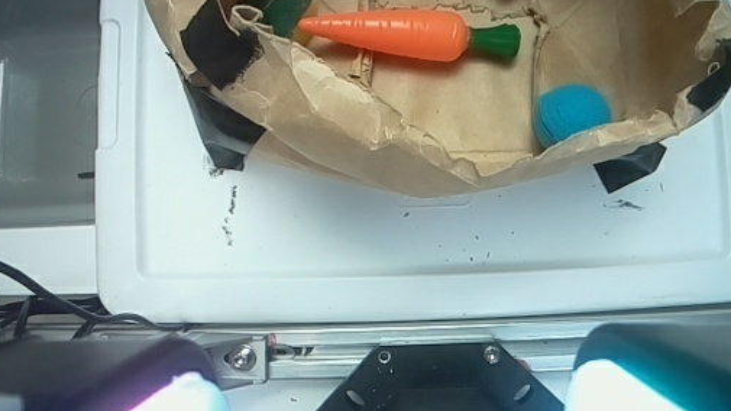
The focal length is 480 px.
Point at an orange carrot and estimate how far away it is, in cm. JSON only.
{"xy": [404, 35], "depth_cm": 26.8}
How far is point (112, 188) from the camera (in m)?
0.290
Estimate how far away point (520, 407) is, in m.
0.257
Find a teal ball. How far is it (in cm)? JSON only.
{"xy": [572, 112], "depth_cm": 24.7}
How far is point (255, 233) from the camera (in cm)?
28.8
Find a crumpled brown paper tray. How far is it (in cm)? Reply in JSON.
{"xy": [369, 145], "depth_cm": 16.7}
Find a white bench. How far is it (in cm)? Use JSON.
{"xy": [427, 245], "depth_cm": 28.3}
